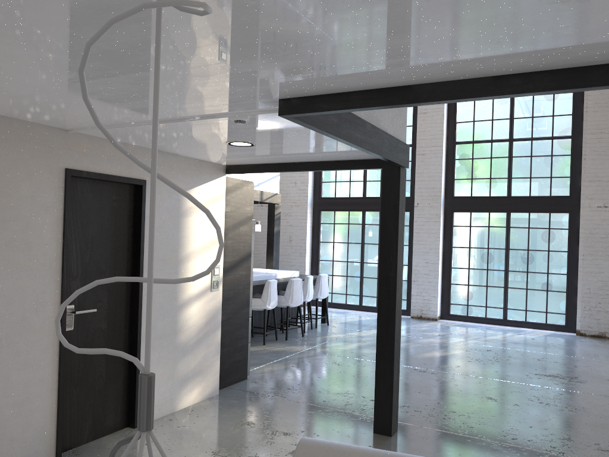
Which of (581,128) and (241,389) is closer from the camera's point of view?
(241,389)

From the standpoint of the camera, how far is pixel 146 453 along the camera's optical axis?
380 cm

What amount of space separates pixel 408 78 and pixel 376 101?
0.70 ft

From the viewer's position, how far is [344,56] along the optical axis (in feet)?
6.50

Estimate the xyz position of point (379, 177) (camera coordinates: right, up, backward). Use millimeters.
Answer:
(1645, 1303, -11530)

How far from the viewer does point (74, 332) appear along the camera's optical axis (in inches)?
150

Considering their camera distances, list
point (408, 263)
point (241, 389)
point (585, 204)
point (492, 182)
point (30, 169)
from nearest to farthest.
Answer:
point (30, 169), point (241, 389), point (585, 204), point (492, 182), point (408, 263)

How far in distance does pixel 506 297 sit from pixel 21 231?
902 centimetres

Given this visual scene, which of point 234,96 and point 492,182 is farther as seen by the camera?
point 492,182

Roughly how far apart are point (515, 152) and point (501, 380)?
5547 mm

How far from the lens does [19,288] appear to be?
3.38 metres

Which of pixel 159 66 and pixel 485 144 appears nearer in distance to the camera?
pixel 159 66

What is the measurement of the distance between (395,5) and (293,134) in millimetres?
2049

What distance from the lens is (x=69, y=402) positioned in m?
3.80

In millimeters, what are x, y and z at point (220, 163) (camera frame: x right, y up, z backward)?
(-812, 712, -5125)

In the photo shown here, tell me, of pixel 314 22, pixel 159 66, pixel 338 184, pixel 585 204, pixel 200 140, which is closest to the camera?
pixel 159 66

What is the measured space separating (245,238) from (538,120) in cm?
703

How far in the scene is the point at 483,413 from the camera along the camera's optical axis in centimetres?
493

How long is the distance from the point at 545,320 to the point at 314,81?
912 cm

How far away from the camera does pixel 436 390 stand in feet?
18.5

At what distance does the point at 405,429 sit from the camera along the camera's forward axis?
14.6 ft

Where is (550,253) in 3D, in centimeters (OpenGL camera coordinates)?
(462, -32, -991)

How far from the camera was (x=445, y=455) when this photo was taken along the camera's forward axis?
3.94 m
